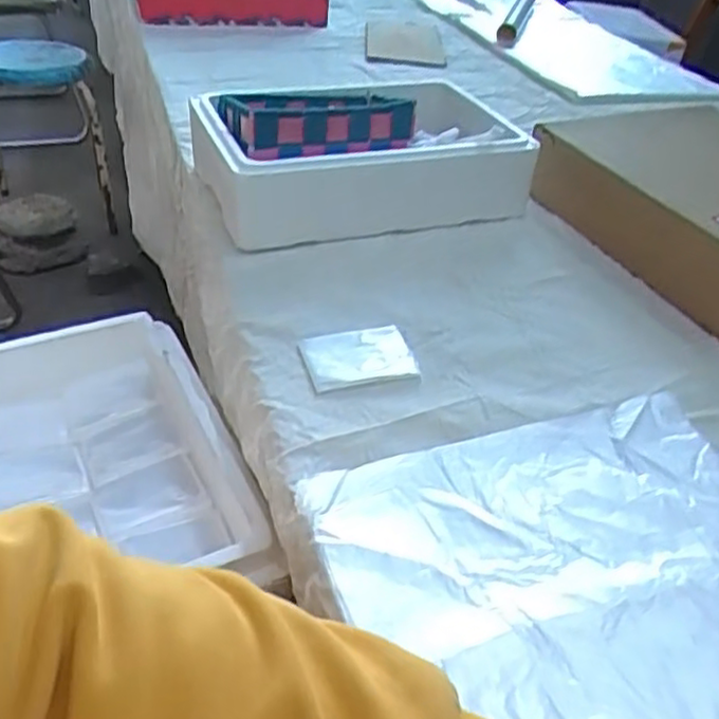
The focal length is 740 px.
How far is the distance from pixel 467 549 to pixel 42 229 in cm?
135.4

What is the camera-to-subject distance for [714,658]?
16.10 inches

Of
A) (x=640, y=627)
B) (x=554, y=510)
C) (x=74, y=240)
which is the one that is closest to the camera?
(x=640, y=627)

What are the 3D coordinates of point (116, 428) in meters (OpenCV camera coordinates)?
(-0.223, 0.064, 0.678)

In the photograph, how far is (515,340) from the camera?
62.1 centimetres

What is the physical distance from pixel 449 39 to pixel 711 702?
114.0cm

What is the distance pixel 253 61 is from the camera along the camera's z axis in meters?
1.21

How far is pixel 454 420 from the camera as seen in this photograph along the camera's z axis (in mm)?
539

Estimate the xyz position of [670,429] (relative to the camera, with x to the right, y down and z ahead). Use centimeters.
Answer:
(22.7, 5.1, 53.9)

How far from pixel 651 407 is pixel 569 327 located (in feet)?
0.38

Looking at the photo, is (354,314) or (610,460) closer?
(610,460)

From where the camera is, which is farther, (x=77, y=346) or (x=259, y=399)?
(x=77, y=346)

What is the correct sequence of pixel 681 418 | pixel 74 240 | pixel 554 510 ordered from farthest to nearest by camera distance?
pixel 74 240 → pixel 681 418 → pixel 554 510

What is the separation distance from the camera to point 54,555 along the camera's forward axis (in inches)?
10.21

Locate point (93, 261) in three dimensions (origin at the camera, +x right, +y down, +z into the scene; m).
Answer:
(-0.588, -0.216, 1.634)

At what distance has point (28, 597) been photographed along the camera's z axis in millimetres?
243

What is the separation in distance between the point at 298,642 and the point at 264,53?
3.717 ft

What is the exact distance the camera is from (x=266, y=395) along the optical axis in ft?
1.83

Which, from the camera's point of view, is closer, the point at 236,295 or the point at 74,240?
the point at 236,295

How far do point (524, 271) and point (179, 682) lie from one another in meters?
0.53

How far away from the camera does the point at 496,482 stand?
0.49 metres

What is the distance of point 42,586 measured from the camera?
0.25 meters

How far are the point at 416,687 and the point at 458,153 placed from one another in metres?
0.55
